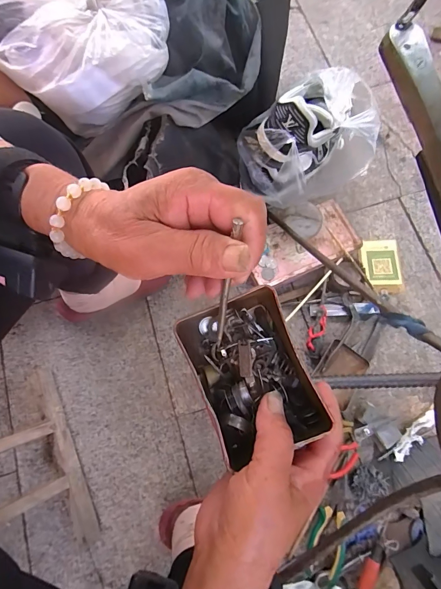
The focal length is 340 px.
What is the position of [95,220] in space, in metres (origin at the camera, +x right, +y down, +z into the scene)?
(-0.069, -0.041, 0.187)

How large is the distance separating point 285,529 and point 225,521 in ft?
0.116

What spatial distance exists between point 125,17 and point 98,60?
90 millimetres

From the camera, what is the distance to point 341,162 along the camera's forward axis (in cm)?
74.6

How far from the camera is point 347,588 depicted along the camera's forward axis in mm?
576

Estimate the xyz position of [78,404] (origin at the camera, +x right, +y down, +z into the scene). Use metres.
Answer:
(-0.270, 0.207, 0.648)

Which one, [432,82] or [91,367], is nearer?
[432,82]

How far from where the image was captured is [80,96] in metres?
0.486

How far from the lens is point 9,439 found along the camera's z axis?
1.804 feet

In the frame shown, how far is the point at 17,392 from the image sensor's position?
65.5 centimetres

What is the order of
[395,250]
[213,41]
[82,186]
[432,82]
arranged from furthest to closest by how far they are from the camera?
[395,250] → [213,41] → [432,82] → [82,186]

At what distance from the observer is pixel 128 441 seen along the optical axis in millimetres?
638

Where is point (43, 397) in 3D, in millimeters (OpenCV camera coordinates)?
(-326, 190, 629)

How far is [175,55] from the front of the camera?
551 millimetres

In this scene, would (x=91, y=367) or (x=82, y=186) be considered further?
(x=91, y=367)

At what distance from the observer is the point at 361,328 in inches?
26.53

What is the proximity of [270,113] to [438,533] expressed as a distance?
0.753m

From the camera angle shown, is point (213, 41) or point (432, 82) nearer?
point (432, 82)

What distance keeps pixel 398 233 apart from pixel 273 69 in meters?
0.438

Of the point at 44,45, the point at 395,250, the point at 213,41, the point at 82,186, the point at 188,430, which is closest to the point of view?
the point at 82,186

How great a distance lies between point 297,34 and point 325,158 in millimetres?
368

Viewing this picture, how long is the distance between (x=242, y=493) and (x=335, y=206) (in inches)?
24.18

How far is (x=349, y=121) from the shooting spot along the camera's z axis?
56.6 centimetres
